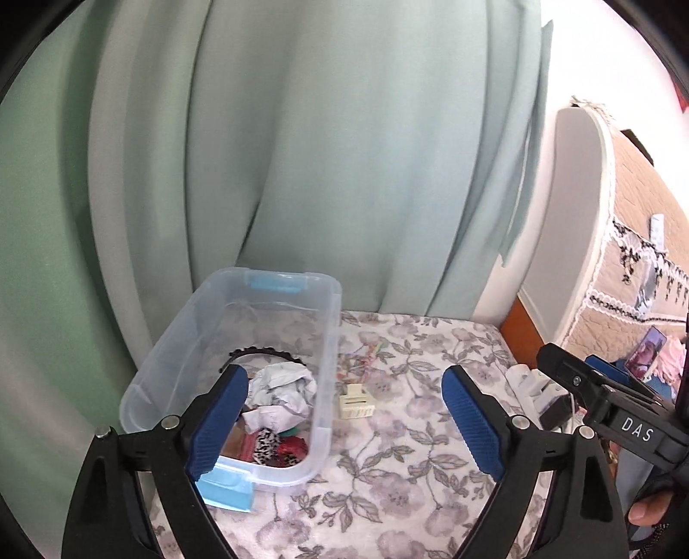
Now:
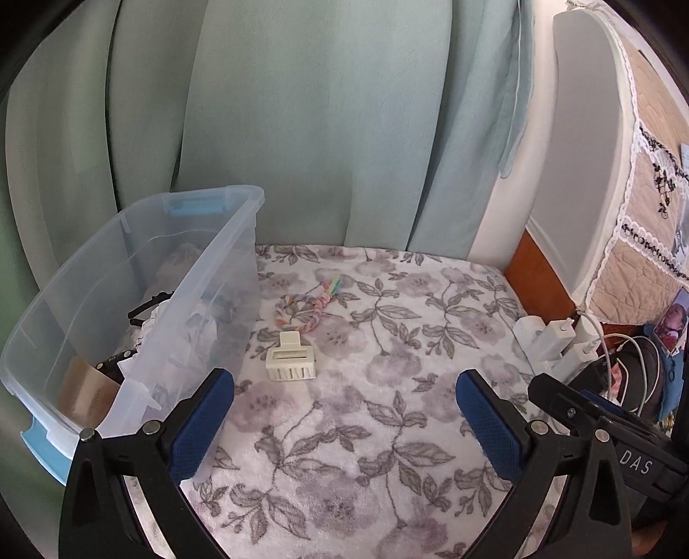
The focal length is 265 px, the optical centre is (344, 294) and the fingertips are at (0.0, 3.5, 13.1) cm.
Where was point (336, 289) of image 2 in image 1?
[379, 350]
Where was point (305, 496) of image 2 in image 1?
[376, 494]
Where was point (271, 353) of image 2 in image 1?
[342, 399]
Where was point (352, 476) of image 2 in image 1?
[405, 478]
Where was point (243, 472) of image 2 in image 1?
[330, 483]
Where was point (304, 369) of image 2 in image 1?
[367, 410]
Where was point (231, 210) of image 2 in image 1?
[309, 292]
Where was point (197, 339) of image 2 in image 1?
[304, 394]
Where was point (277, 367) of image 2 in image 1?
[349, 410]
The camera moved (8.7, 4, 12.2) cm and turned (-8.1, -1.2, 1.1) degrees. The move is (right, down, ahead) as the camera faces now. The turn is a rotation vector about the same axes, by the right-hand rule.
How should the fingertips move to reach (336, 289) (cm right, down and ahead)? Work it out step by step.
Same point in image 1: (379, 350)
Lens distortion: small
Without the rotation = (379, 350) rotated by (8.1, 1.2, -1.1) degrees = (385, 311)
Disparity in x = 385 - 336 = 49 px
Pixels from centre = 385 - 344 = 41 px
Depth = (focal length × move right - pixels from centre × move ahead) / disparity = (265 × 8.7 - 41 × 12.2) / 49 = (2305.5 - 500.2) / 49 = 1805.3 / 49 = 36.8 cm
Right of the camera = (x - centre x) × depth / focal length = (336 - 344) × 36.8 / 265 = -1.1 cm
Down from the camera = (y - centre y) × depth / focal length = (289 - 294) × 36.8 / 265 = -0.7 cm
From the fingertips = (right, down, depth) - fingertips = (-1.1, -0.7, 36.8) - (0.0, 3.5, 13.1) = (-1.1, -4.2, 23.7) cm
Would the fingertips close on that exact spot? no
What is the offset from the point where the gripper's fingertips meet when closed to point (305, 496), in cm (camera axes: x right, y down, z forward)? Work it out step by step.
Same point in image 1: (376, 494)
Lens distortion: too large to triangulate
Depth by eye ≈ 18.0 cm
Right of the camera ≈ -3.4 cm
Down from the camera ≈ 17.7 cm
From the fingertips = (right, down, depth) - fingertips = (-3.4, 17.7, 18.0) - (0.0, 3.5, 13.1) = (-3.4, 14.2, 4.9) cm
Would the fingertips close on that exact spot? no
